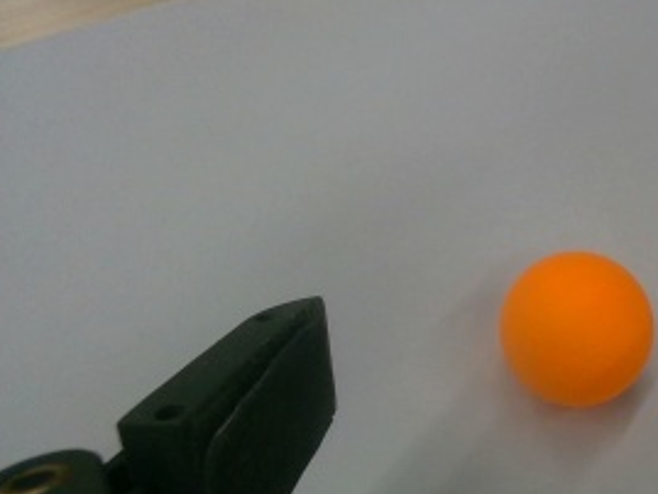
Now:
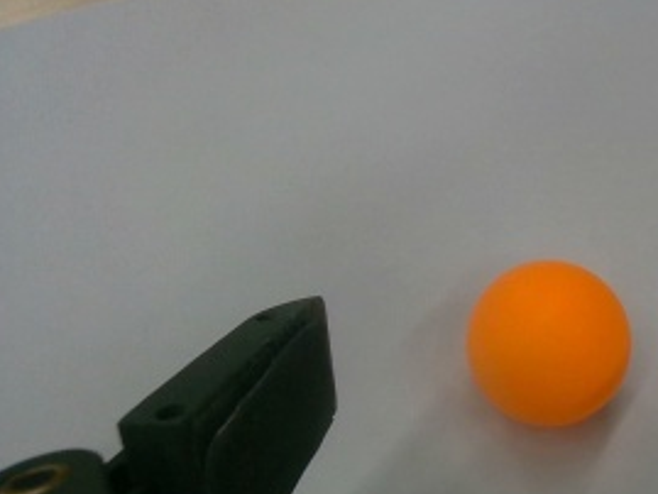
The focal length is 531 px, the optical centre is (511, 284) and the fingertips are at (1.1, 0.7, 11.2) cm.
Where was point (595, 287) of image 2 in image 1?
[621, 276]
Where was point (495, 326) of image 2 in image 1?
[527, 313]
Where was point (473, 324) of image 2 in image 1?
[506, 310]
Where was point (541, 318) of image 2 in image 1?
[571, 304]
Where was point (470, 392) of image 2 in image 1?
[502, 375]
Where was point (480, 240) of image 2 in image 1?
[506, 235]
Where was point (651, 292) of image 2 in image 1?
out of view
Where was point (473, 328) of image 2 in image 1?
[506, 315]
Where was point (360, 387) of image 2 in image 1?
[388, 375]
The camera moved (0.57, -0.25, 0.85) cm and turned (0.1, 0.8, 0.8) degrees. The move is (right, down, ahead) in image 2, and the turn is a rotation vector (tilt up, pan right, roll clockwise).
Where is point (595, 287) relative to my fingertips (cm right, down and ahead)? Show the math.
In image 1: (621, 276)
Lens distortion: small
Without the rotation = (621, 276) rotated by (-0.1, -0.8, -0.8) degrees = (613, 275)
Disparity in x = 613 − 595 = 18 px
Pixels from centre = 613 − 511 = 102 px
Depth = (focal length × move right − pixels from centre × move ahead) ÷ disparity = (531 × 0.57 − 102 × 0.85) ÷ 18 = (302.67 − 86.7) ÷ 18 = 215.97 ÷ 18 = 12.0 cm
Right of the camera = (x − centre x) × depth ÷ focal length = (595 − 511) × 12.0 ÷ 531 = 1.9 cm
Down from the camera = (y − centre y) × depth ÷ focal length = (287 − 284) × 12.0 ÷ 531 = 0.1 cm
From the fingertips = (right, down, depth) − fingertips = (1.9, 0.1, 12.0) − (1.1, 0.7, 11.2) = (0.8, -0.6, 0.8) cm
Is that point where the fingertips would close? maybe
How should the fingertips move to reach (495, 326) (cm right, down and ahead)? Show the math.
In image 1: (527, 313)
Lens distortion: small
Without the rotation = (527, 313) rotated by (-0.1, -0.8, -0.8) degrees = (520, 314)
Disparity in x = 520 − 495 = 25 px
Pixels from centre = 520 − 511 = 9 px
Depth = (focal length × move right − pixels from centre × move ahead) ÷ disparity = (531 × 0.57 − 9 × 0.85) ÷ 25 = (302.67 − 7.65) ÷ 25 = 295.02 ÷ 25 = 11.8 cm
Right of the camera = (x − centre x) × depth ÷ focal length = (495 − 511) × 11.8 ÷ 531 = -0.4 cm
Down from the camera = (y − centre y) × depth ÷ focal length = (326 − 284) × 11.8 ÷ 531 = 0.9 cm
From the fingertips = (right, down, depth) − fingertips = (-0.4, 0.9, 11.8) − (1.1, 0.7, 11.2) = (-1.5, 0.2, 0.6) cm
Is that point where the fingertips would close? yes
